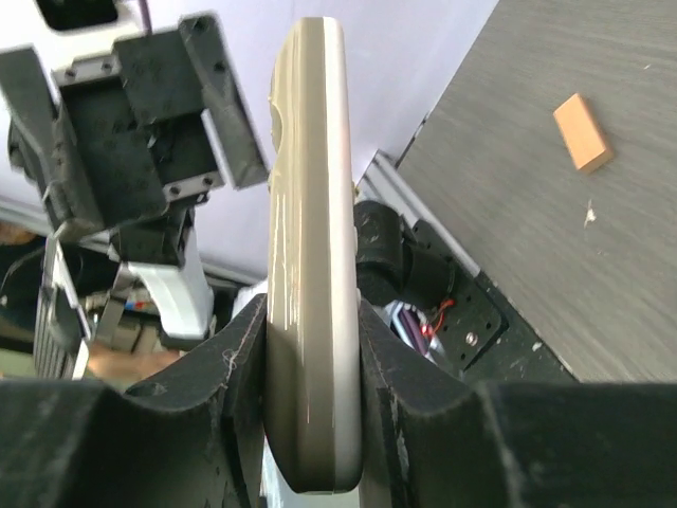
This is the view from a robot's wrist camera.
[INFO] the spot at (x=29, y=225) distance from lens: 64.8 cm
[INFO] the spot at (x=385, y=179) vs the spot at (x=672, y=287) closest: The spot at (x=672, y=287)
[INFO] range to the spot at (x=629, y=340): 32.4 cm
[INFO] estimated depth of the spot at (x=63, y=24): 25.7 cm
